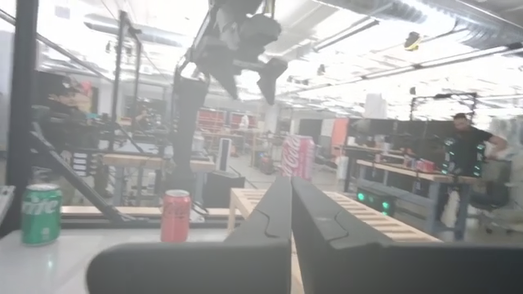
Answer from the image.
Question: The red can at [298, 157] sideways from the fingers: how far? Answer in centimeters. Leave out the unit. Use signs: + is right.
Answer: 6.1

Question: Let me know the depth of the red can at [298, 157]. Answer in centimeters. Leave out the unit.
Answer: 51.8

